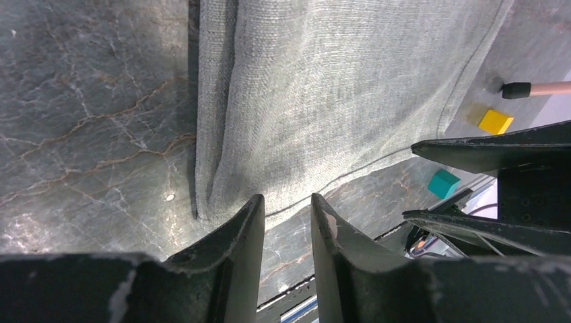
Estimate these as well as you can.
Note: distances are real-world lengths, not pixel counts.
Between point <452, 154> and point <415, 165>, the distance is 5.4 in.
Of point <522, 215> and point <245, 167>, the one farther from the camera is point <522, 215>.
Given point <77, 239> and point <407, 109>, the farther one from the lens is point <407, 109>.
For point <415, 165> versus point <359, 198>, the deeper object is point <415, 165>.
